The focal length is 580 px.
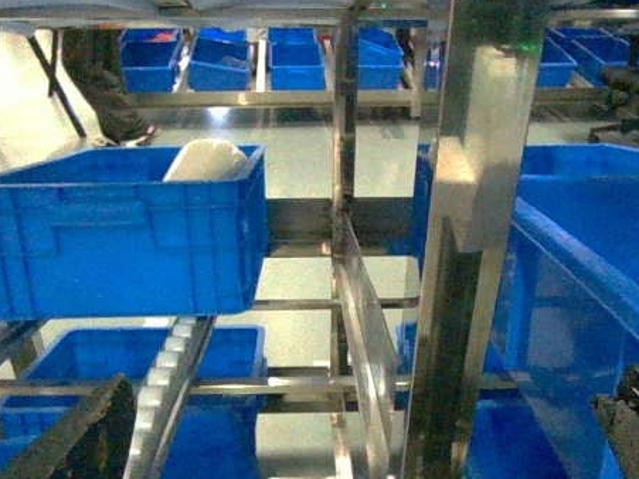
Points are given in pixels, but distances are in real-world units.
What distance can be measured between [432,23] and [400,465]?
0.852 ft

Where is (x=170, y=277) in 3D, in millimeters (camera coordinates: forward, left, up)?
(661, 170, -44)

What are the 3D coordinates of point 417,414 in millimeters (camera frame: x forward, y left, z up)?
(314, -54, -98)

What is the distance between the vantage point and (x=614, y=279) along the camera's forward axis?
13.07 inches

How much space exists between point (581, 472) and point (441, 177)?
25.5cm

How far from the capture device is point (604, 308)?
1.108 feet

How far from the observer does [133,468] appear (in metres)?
0.436

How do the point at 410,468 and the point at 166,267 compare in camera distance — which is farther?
the point at 166,267

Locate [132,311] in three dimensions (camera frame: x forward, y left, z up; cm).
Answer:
(67.2, 21.8, -8.5)

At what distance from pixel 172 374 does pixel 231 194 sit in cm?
20.4

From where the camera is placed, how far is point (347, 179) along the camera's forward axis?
3.393ft

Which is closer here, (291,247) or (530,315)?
(530,315)

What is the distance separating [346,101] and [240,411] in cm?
54.3

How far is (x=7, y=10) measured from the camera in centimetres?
64.0

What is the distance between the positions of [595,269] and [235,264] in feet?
1.358

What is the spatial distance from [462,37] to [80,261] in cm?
54.4

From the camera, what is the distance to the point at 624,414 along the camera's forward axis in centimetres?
9.7

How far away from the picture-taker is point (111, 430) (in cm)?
8.8

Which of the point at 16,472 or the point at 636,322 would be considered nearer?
the point at 16,472

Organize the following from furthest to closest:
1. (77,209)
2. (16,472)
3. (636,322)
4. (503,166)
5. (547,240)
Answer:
(77,209), (547,240), (636,322), (503,166), (16,472)

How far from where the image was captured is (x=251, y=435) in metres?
0.958

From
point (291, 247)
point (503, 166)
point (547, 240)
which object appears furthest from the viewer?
point (291, 247)

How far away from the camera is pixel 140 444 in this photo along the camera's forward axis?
463mm
